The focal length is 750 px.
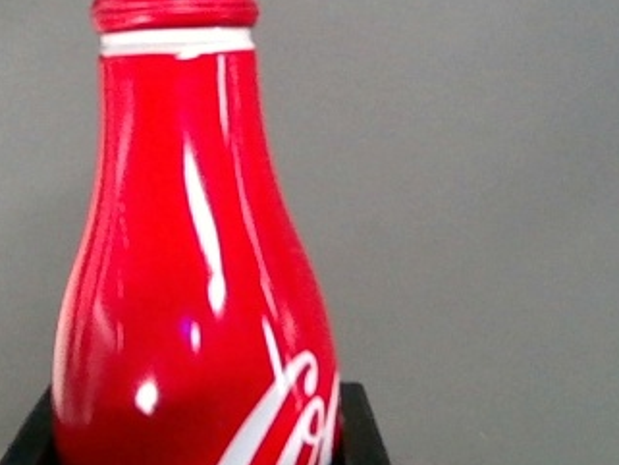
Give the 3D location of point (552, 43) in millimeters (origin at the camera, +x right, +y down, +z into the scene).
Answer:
(159, -125, 493)

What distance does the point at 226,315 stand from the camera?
0.391ft

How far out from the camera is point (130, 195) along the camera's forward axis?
11.9 cm

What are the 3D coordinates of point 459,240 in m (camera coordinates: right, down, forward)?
(0.102, 0.004, 0.524)

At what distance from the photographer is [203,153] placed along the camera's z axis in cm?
11.8

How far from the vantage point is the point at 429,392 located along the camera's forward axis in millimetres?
556

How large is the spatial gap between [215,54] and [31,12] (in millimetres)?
360

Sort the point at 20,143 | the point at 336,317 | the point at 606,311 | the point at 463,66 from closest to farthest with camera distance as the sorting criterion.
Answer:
the point at 20,143 < the point at 463,66 < the point at 336,317 < the point at 606,311

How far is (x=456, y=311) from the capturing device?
0.54 meters

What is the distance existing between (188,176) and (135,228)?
12mm

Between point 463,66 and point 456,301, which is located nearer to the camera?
point 463,66

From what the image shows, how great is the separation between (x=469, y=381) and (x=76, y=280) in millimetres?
468

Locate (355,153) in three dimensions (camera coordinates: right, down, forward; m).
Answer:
(0.030, -0.053, 0.492)

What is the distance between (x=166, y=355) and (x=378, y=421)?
45.8 cm

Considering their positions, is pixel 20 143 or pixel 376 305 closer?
pixel 20 143

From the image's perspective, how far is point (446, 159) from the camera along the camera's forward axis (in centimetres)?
50.4

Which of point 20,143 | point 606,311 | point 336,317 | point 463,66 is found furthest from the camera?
point 606,311

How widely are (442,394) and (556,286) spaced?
11.2cm

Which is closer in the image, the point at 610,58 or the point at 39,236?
the point at 39,236

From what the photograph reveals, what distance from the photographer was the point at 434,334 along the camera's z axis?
54.3 cm

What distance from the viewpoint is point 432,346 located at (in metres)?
0.55

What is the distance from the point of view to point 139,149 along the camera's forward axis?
118 mm

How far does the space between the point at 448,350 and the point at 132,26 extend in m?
0.47
